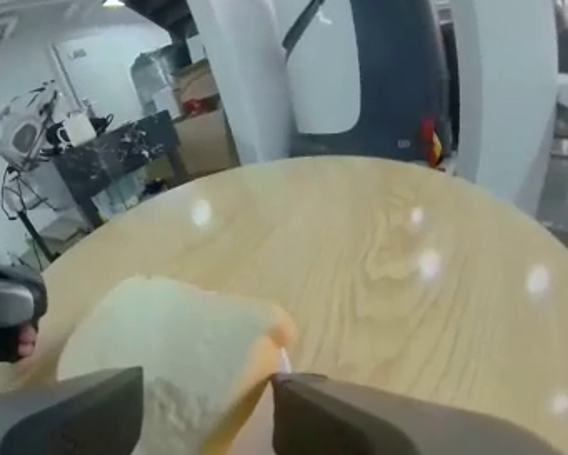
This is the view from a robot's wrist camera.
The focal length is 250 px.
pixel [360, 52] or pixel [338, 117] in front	Pixel [360, 52].
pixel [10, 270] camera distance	9.6 centimetres.
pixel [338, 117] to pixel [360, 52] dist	26.6 centimetres.
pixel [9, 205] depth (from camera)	78.7 centimetres.
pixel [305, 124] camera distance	117.1 centimetres.
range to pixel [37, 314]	9.3 centimetres.
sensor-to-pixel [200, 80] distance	132.9 centimetres.
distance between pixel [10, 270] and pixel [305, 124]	121.7 centimetres.
